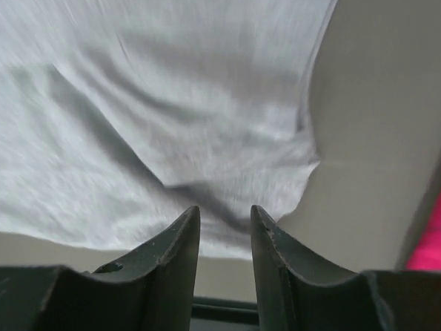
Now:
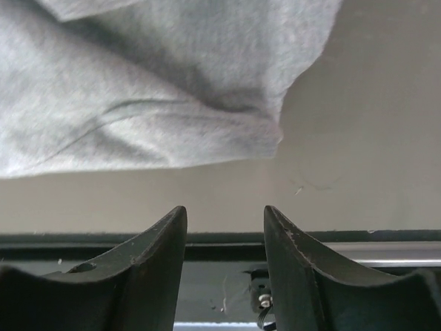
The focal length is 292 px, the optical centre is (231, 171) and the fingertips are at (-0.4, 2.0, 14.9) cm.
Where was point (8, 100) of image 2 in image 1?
[123, 214]
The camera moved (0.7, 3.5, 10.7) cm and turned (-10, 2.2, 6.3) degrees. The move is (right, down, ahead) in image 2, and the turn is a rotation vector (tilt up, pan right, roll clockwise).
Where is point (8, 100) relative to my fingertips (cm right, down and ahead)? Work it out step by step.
Same point in image 1: (123, 214)
Lens distortion: small
Corrected for the turn = (123, 214) rotated by (10, -2.2, -6.3) degrees = (114, 175)
Parallax in x = 114 - 8 = 106 px
Pixels from centre = 114 - 231 = -117 px
Depth = (focal length * move right - pixels from centre * move ahead) / parallax = (292 * 0.7 - (-117) * 10.7) / 106 = (204.4 - (-1251.9)) / 106 = 1456.3 / 106 = 13.7 cm
Right of the camera: about -10.7 cm
Down from the camera: about -3.4 cm
Offset = (right, down, depth) - fingertips = (-10.7, -3.4, 13.7) - (-0.4, 2.0, 14.9) = (-10.3, -5.4, -1.2) cm
If I closed now, would that point be between the fingertips? no
